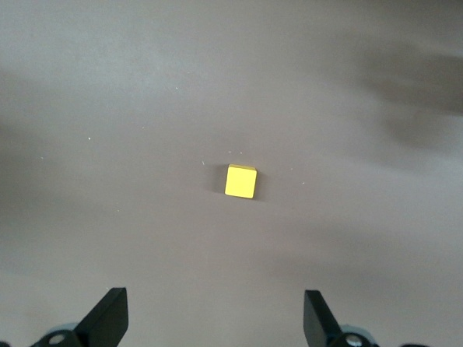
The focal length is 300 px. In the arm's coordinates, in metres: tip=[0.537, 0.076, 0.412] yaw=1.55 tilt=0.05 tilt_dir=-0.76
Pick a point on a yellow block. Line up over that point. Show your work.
Yellow block: at (240, 180)
Going straight down, the gripper lands at: (237, 190)
Gap right in the picture ≈ 0.006 m
Gap up in the picture ≈ 0.016 m
Picture right, in the arm's axes = (cos(yaw), sin(yaw)) = (cos(1.55), sin(1.55)) = (0.021, 1.000)
Picture up, in the arm's axes = (-sin(yaw), cos(yaw)) = (-1.000, 0.021)
Move = gap right × picture right + gap up × picture up = 0.006 × (0.021, 1.000) + 0.016 × (-1.000, 0.021) = (-0.016, 0.006) m
New position = tip + move = (0.537, 0.076) + (-0.016, 0.006) = (0.521, 0.082) m
Distance to move = √((-0.016)² + 0.006²) = 0.017 m
Lined up before moving (within 0.02 m)? 0.017 < 0.02, so yes
